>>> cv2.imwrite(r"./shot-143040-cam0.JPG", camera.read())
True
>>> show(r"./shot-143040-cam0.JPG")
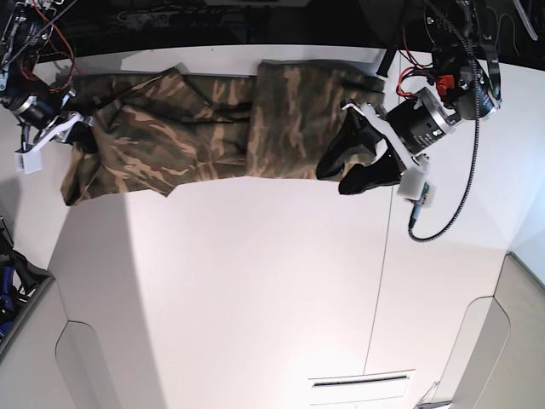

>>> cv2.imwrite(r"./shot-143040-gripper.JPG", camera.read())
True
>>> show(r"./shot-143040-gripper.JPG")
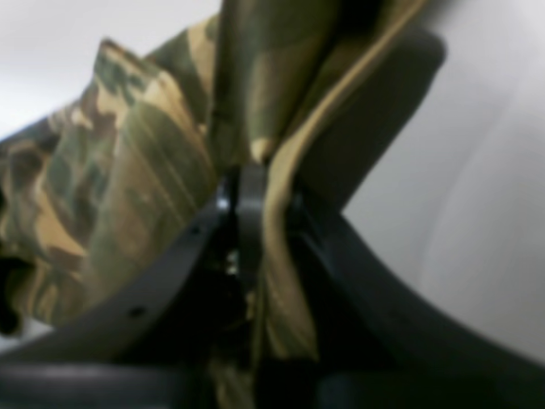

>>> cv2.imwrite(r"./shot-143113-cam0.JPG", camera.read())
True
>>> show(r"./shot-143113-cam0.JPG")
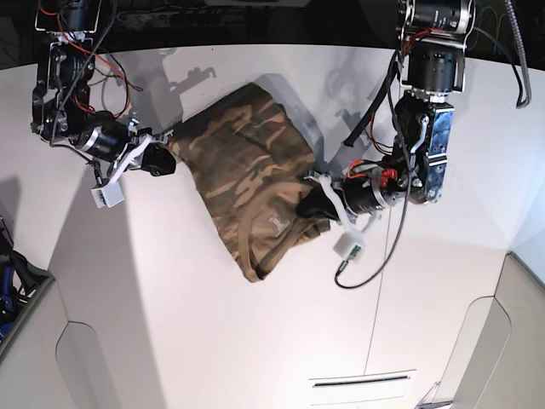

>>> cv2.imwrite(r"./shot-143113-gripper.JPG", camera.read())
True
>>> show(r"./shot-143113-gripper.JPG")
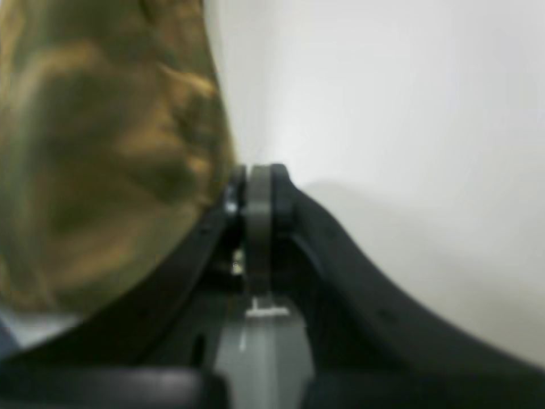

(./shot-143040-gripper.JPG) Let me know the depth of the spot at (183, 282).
0.066 meters.
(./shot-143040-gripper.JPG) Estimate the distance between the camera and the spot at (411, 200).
0.127 meters.
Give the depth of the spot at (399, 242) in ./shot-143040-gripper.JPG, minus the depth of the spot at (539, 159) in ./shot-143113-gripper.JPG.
0.038 meters.
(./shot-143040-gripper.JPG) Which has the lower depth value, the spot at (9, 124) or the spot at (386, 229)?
The spot at (386, 229).
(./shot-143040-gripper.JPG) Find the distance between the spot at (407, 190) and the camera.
0.128 meters.
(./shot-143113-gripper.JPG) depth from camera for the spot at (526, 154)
0.092 meters.
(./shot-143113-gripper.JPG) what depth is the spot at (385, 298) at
0.062 meters.
